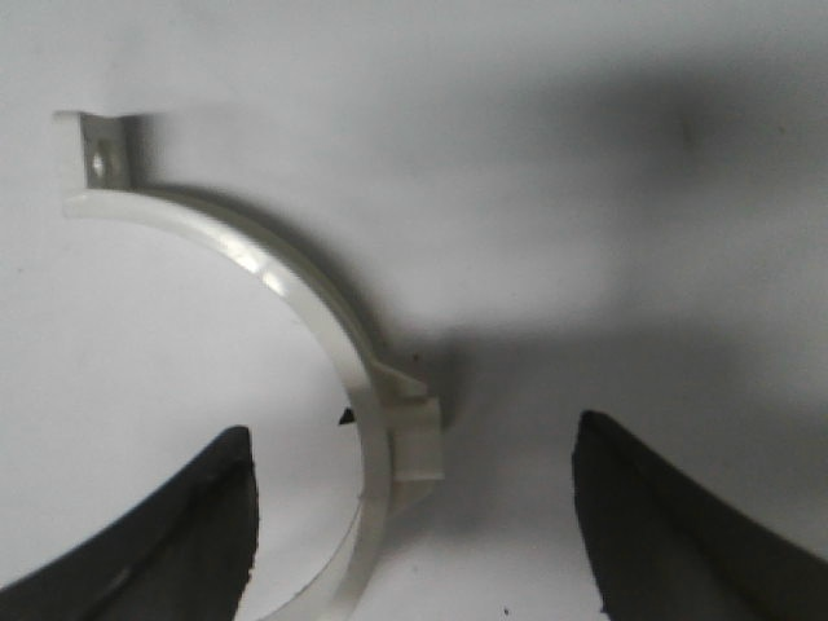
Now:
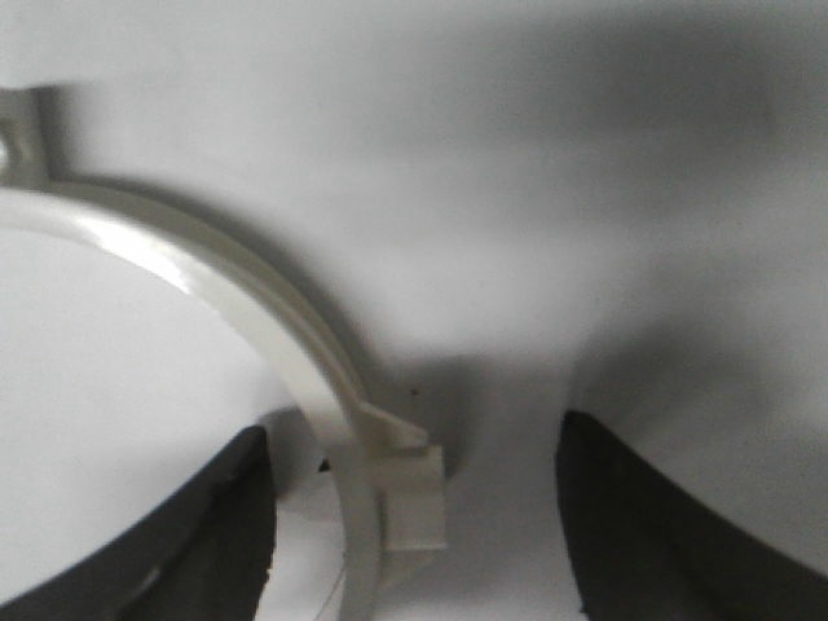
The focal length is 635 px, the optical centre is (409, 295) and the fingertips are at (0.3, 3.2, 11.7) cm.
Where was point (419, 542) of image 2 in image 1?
[422, 473]
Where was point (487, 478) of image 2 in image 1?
[477, 427]
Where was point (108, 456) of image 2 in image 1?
[166, 413]
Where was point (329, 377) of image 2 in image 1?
[354, 344]
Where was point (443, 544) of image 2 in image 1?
[441, 474]
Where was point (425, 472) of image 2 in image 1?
[425, 415]
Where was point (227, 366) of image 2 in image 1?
[270, 336]
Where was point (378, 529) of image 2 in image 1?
[389, 464]
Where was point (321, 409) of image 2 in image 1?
[347, 363]
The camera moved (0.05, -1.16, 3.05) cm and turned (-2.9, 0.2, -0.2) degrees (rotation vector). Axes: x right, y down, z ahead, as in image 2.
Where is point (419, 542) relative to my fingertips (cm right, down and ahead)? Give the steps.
Same point in image 1: (422, 473)
Lens distortion: small
With the camera's turn undone = (422, 473) rotated by (2.9, -0.2, 0.2) degrees = (419, 439)
Parallax in y = 439 - 542 = -103 px
Pixels from centre = 439 - 295 = 144 px
Depth = (focal length × move down - pixels from centre × move ahead) / parallax = (635 × (-1.16) - 144 × 3.05) / (-103) = (-736.6 - 439.2) / (-103) = -1175.8 / (-103) = 11.4 cm
Right of the camera = (x - centre x) × depth / focal length = (419 - 409) × 11.4 / 635 = 0.2 cm
Down from the camera = (y - centre y) × depth / focal length = (542 - 295) × 11.4 / 635 = 4.4 cm
From the fingertips = (right, down, depth) - fingertips = (0.2, 4.4, 11.4) - (0.3, 3.2, 11.7) = (-0.1, 1.2, -0.3) cm
If I closed now, would that point be between the fingertips? maybe
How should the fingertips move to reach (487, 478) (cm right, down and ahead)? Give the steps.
Same point in image 1: (477, 427)
Lens distortion: small
With the camera's turn undone = (477, 427) rotated by (2.9, -0.2, 0.2) degrees = (474, 394)
Parallax in y = 394 - 478 = -84 px
Pixels from centre = 394 - 295 = 99 px
Depth = (focal length × move down - pixels from centre × move ahead) / parallax = (635 × (-1.16) - 99 × 3.05) / (-84) = (-736.6 - 301.95) / (-84) = -1038.55 / (-84) = 12.4 cm
Right of the camera = (x - centre x) × depth / focal length = (487 - 409) × 12.4 / 635 = 1.5 cm
Down from the camera = (y - centre y) × depth / focal length = (478 - 295) × 12.4 / 635 = 3.6 cm
From the fingertips = (right, down, depth) - fingertips = (1.5, 3.6, 12.4) - (0.3, 3.2, 11.7) = (1.2, 0.4, 0.7) cm
If I closed now, would that point be between the fingertips? maybe
